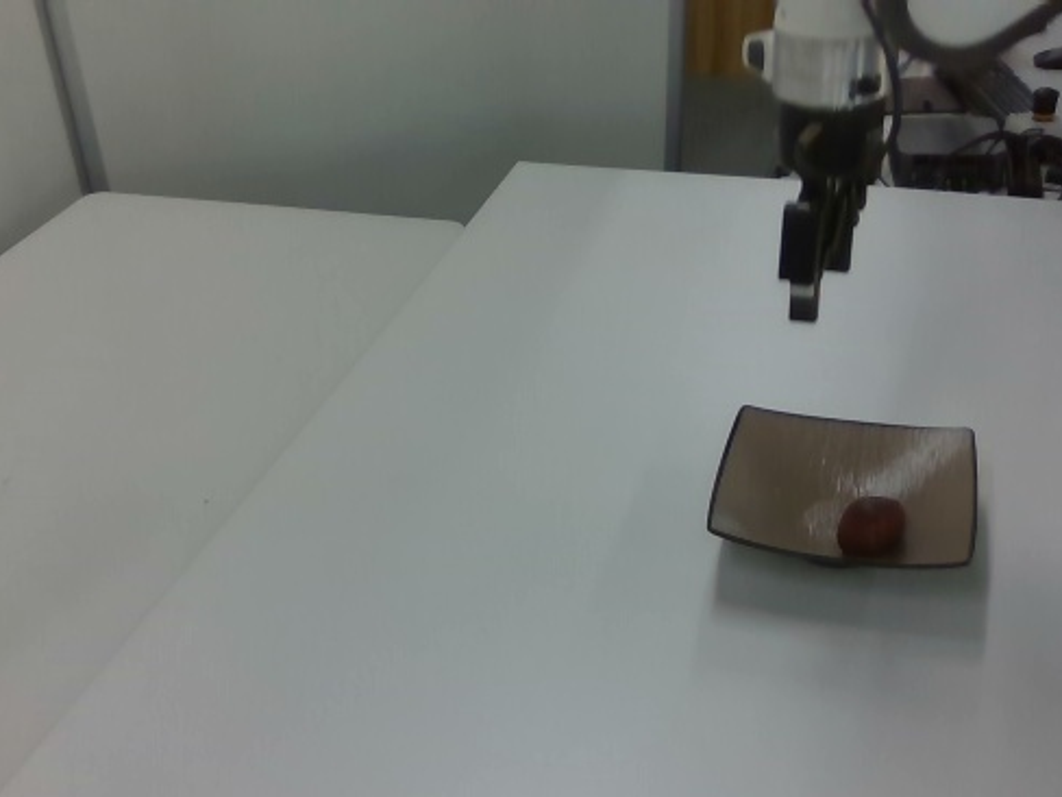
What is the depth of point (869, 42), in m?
0.921
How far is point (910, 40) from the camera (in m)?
0.831
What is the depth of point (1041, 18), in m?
0.802
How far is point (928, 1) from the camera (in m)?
0.804
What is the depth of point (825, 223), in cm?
100.9
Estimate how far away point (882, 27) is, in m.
0.919
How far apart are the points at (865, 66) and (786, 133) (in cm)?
7.8
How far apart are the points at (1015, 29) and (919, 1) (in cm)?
6.0
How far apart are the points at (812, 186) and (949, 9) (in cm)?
20.2
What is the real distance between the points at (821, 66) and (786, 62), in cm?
2.8
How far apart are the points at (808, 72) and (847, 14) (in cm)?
4.6
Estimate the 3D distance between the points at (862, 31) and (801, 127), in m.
0.080
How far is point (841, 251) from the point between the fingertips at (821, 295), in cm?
4.7
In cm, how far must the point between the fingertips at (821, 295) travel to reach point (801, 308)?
5.9
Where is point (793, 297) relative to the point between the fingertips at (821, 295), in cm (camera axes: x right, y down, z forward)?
-3.6, 1.0, -5.0
